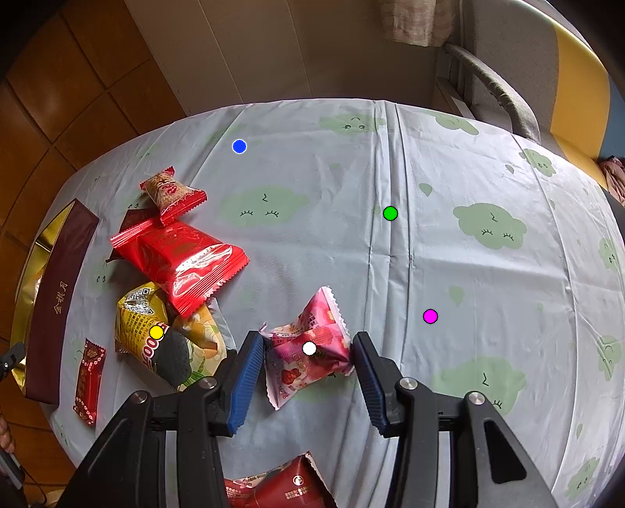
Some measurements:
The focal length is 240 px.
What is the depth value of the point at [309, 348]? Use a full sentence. The distance between the lens and the point at [309, 348] is 10.3cm.
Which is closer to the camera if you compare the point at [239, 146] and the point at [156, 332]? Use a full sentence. Of the point at [239, 146] and the point at [156, 332], nearest the camera position is the point at [156, 332].
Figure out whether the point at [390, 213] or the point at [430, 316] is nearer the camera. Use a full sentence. For the point at [430, 316] versus the point at [390, 213], closer to the camera is the point at [430, 316].
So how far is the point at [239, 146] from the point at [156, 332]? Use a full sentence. The segment joining the point at [239, 146] and the point at [156, 332] has a length of 20.0cm.
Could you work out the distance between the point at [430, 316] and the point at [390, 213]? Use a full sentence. In the real scene, the point at [430, 316] and the point at [390, 213] are separated by 7.6cm, point to point.
